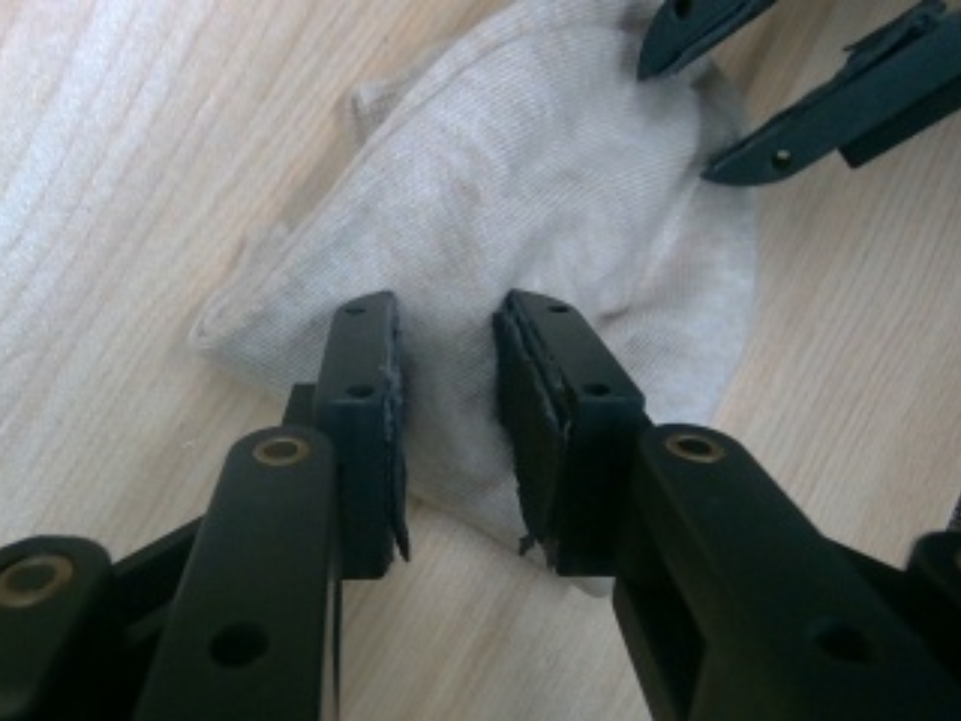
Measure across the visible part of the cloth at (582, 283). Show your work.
Physical size ≈ 7.7 cm
Edge pixels: (356, 128), (725, 381)
Size in the image = sqrt((725 - 356)^2 + (381 - 128)^2) = 447 px
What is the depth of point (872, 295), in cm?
14.4
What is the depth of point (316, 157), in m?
0.121
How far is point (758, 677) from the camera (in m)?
0.048
